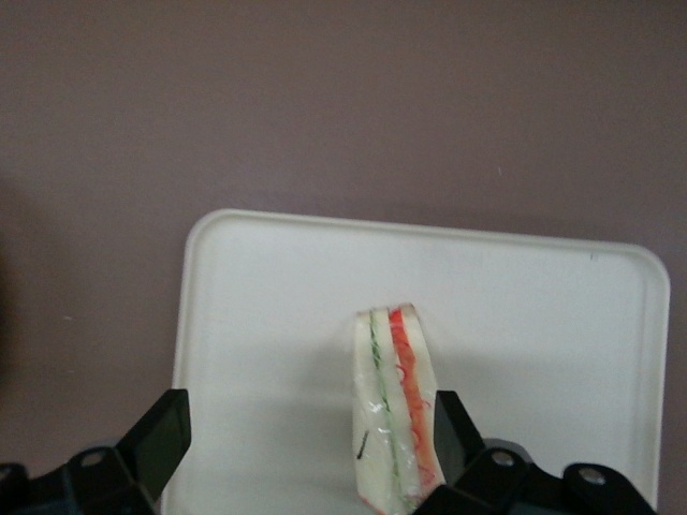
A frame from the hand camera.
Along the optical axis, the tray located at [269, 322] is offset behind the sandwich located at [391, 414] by 0.04 m.
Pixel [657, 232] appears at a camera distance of 0.33 m.
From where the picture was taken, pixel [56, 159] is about 0.34 m away.
